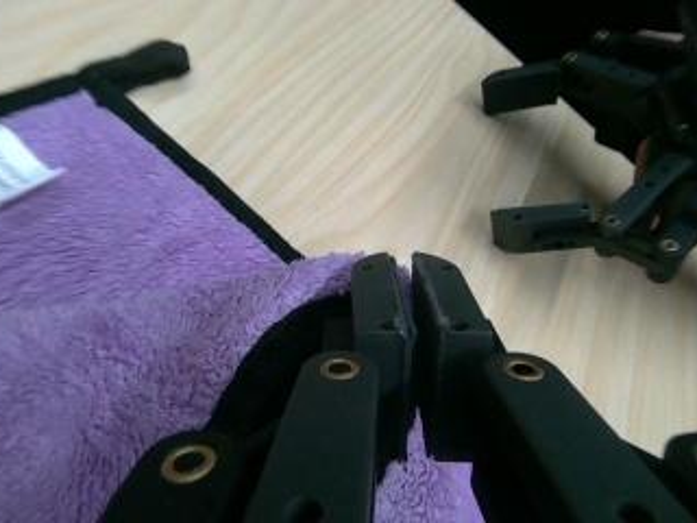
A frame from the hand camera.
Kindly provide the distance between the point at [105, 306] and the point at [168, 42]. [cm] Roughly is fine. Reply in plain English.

approx 12 cm

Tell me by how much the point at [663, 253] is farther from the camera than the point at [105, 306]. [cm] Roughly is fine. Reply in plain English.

It's 6 cm deeper.

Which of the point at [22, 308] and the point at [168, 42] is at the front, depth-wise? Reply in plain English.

It's the point at [22, 308].

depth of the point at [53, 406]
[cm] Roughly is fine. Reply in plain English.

About 9 cm from the camera.

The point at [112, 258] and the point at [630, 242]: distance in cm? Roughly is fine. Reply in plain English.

roughly 19 cm

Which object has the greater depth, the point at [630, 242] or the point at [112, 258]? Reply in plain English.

The point at [630, 242] is deeper.

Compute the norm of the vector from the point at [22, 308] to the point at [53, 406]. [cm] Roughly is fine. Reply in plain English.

About 4 cm.

